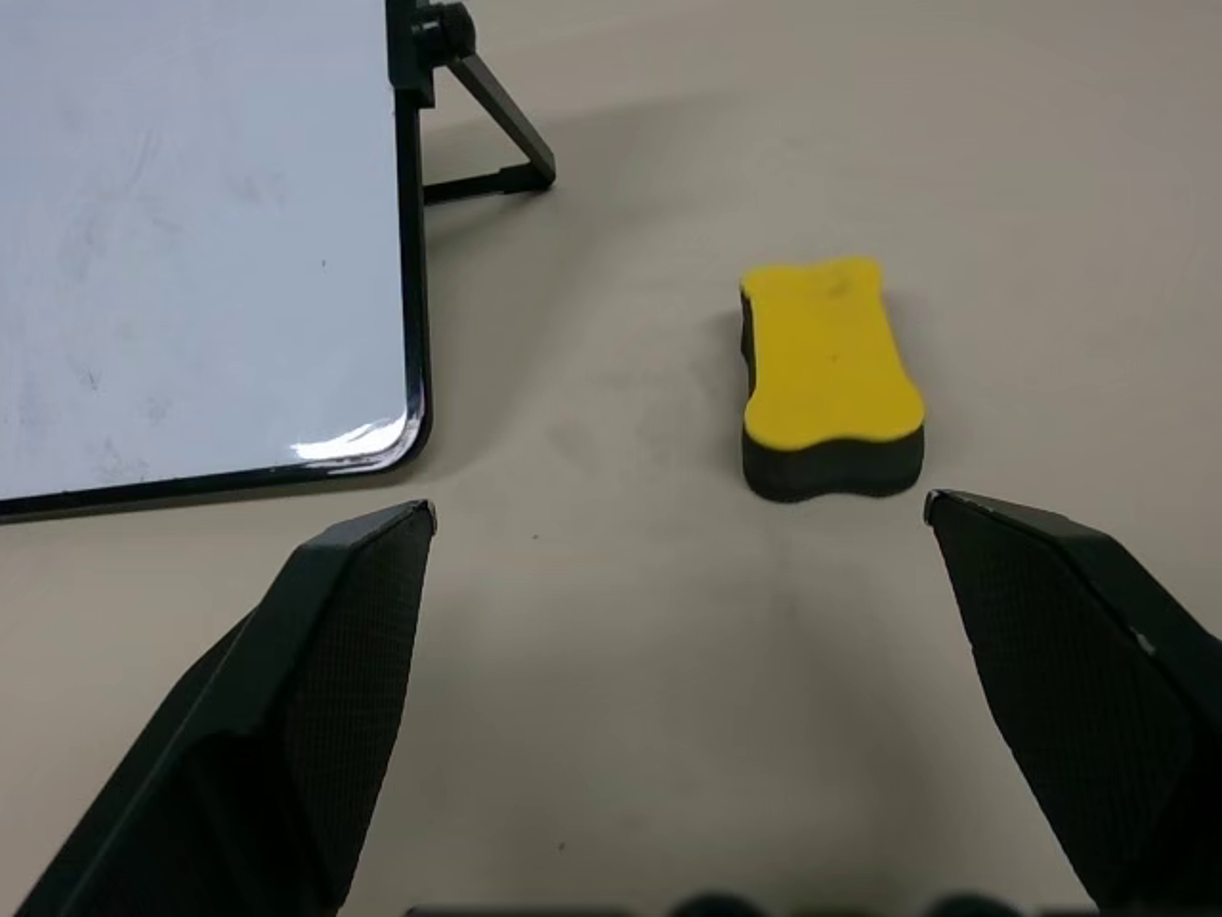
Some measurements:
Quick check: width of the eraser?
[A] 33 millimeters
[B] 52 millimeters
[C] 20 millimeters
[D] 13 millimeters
A
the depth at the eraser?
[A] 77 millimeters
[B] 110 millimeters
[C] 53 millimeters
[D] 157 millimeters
D
